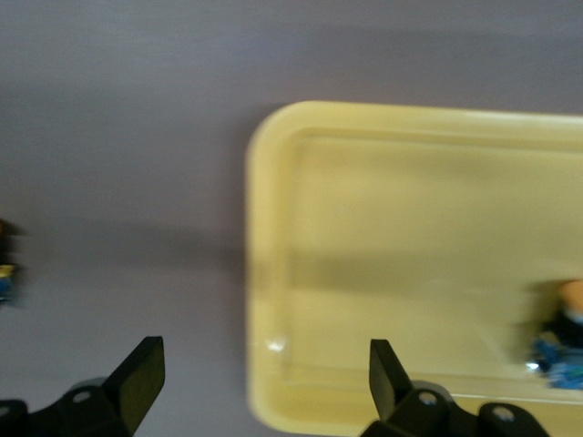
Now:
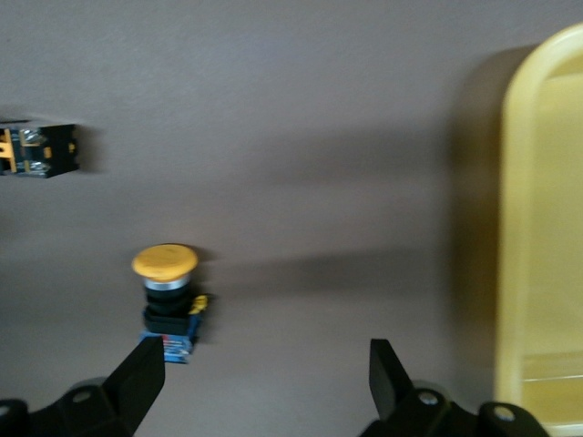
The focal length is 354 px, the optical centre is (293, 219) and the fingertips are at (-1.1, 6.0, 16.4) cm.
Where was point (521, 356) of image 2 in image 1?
[272, 365]
